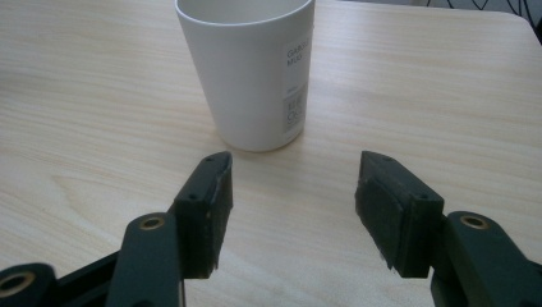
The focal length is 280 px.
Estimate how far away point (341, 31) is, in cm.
31.4
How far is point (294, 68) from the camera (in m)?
0.156
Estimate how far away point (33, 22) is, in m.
0.378
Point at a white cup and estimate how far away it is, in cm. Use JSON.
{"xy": [249, 35], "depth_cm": 13.1}
